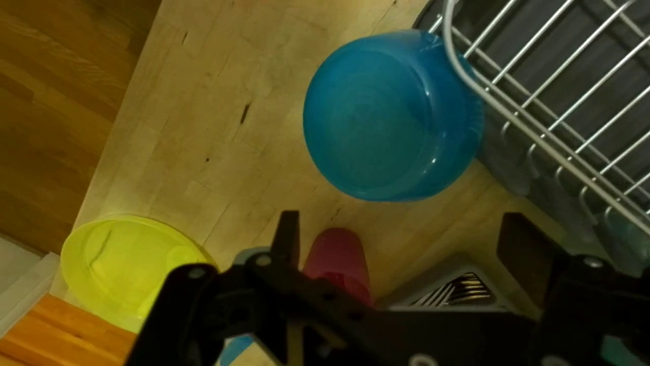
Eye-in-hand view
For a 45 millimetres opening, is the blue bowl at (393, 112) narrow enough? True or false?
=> False
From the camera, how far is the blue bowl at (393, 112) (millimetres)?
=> 209 millimetres
